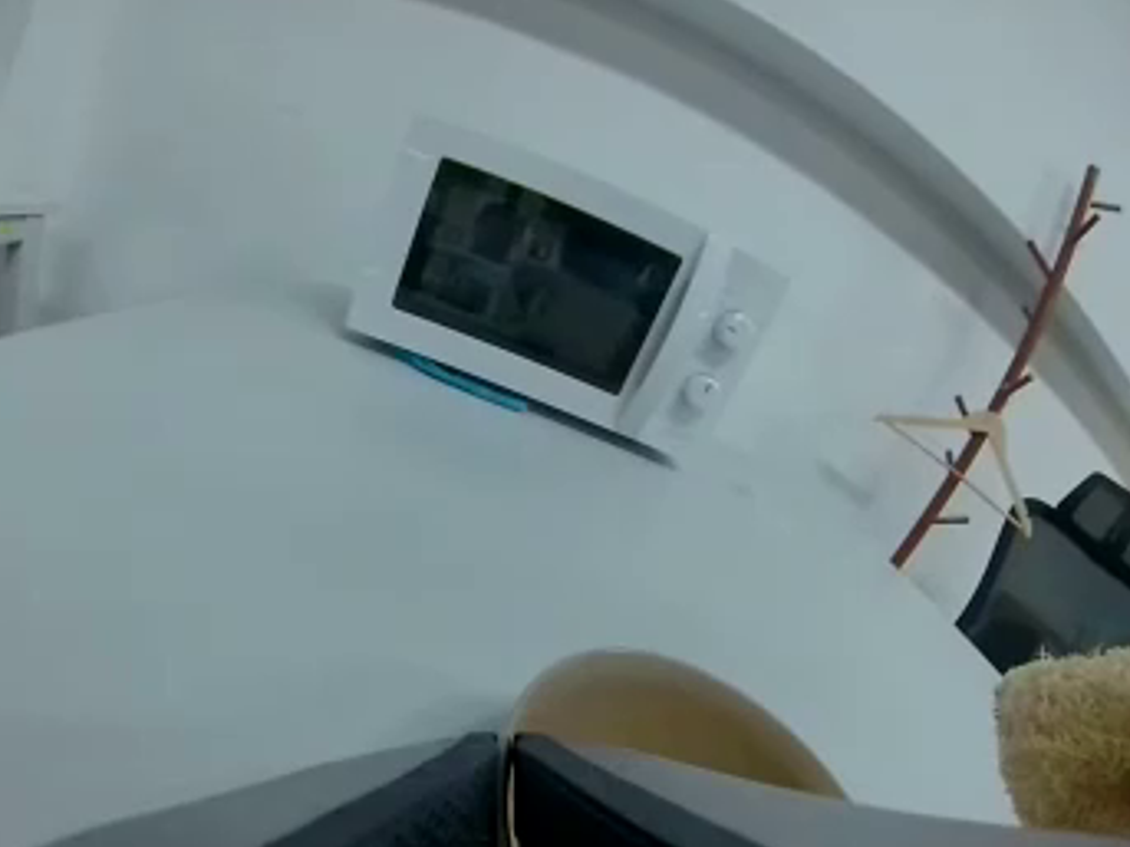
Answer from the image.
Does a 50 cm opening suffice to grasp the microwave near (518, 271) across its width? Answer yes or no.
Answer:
Yes.
